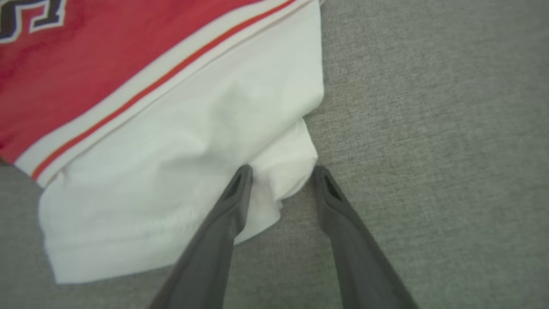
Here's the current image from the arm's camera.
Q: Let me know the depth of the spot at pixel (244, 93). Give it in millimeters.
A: 102 mm
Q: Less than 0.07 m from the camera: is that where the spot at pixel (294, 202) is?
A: no
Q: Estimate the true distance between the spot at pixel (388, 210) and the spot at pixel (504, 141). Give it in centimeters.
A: 6.1 cm
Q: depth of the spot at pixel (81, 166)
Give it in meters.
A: 0.102 m
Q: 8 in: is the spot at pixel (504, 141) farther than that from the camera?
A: no
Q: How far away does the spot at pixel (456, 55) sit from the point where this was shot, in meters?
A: 0.100 m
